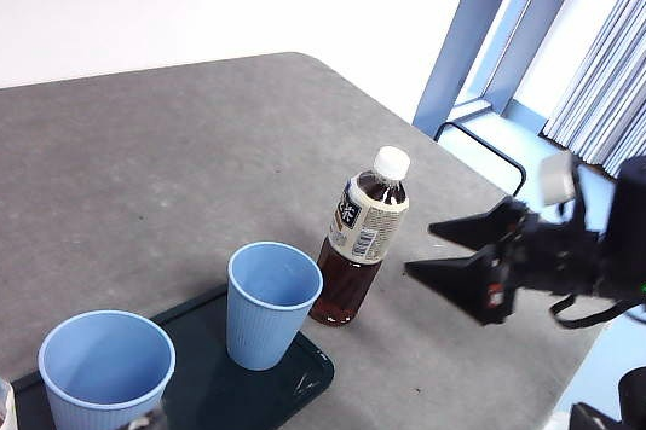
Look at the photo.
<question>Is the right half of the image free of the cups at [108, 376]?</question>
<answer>yes</answer>
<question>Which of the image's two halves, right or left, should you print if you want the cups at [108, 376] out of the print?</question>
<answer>right</answer>
